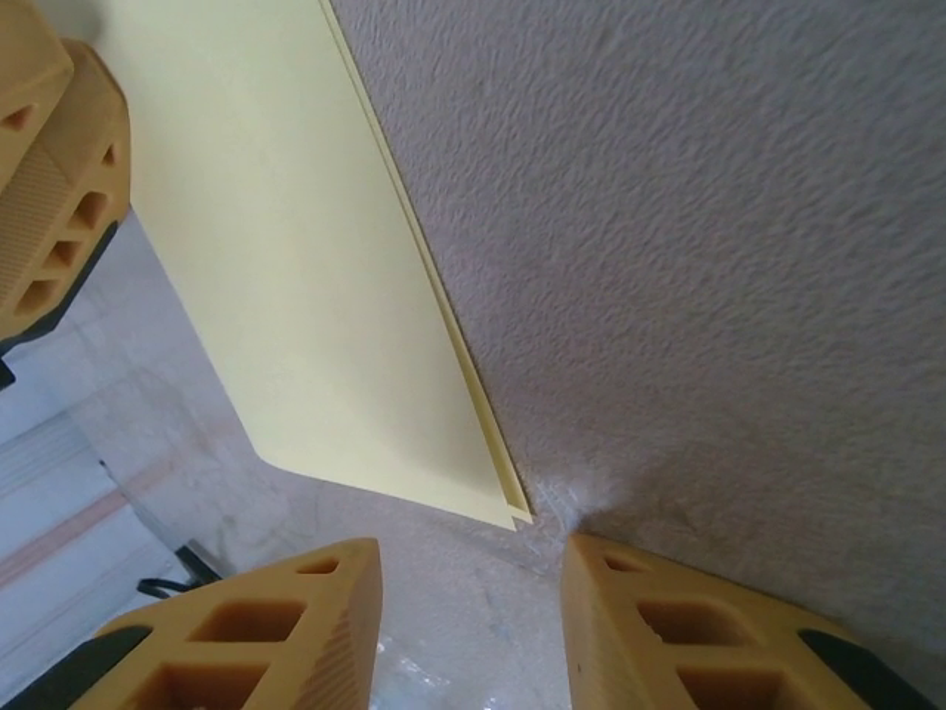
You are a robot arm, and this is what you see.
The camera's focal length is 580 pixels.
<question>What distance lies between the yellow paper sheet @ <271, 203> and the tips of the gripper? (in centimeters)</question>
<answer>About 6.9 cm</answer>
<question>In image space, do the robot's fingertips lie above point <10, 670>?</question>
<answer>Yes</answer>
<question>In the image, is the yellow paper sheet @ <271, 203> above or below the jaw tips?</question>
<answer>Above</answer>
